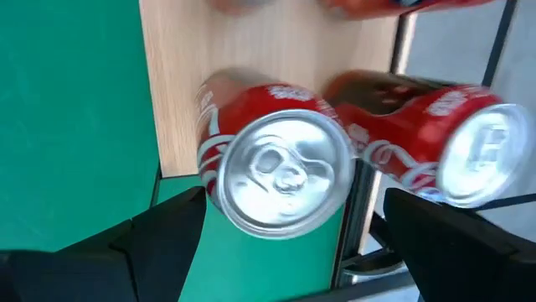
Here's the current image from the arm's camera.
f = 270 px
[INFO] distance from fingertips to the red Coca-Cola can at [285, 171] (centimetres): 1.3
